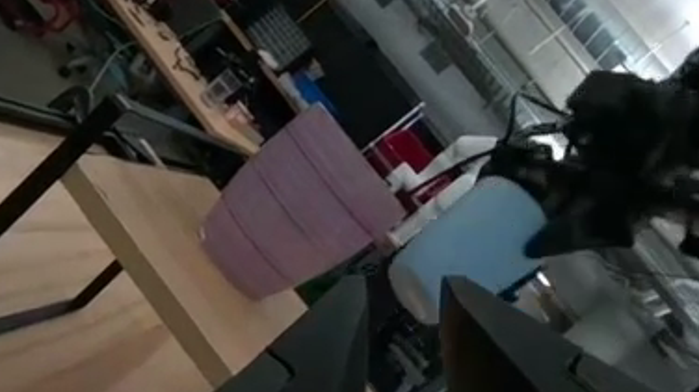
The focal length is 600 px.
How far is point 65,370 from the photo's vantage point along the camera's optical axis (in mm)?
402

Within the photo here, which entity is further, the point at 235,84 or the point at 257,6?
the point at 257,6

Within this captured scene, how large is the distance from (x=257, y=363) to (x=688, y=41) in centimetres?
387.6

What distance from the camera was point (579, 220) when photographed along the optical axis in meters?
0.427

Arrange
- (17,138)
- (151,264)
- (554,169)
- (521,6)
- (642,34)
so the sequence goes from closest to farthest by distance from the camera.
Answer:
(151,264) < (554,169) < (17,138) < (642,34) < (521,6)

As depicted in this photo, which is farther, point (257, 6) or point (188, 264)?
point (257, 6)

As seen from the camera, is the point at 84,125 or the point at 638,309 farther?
the point at 638,309

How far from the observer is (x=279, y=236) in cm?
34.0

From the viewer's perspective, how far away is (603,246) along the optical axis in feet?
1.439

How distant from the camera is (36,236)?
0.485 m

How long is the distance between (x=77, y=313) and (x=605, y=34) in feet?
12.289

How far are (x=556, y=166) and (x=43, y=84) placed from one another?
3324 millimetres

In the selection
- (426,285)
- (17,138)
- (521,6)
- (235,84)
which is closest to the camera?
(426,285)

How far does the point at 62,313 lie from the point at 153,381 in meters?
0.091

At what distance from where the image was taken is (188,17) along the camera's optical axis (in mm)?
3555

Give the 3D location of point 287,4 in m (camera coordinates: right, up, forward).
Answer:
(-0.478, 1.464, 4.618)

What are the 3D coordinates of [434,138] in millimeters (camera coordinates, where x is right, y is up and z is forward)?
(666, 454, 4765)

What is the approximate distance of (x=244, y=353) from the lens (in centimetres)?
29.2

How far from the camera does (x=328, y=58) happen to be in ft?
14.792

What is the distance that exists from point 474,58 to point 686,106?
4433mm

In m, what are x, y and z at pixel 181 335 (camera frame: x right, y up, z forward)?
(-0.076, -0.063, 0.271)

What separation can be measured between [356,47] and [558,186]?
13.727ft

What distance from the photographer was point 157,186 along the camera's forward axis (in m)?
0.343
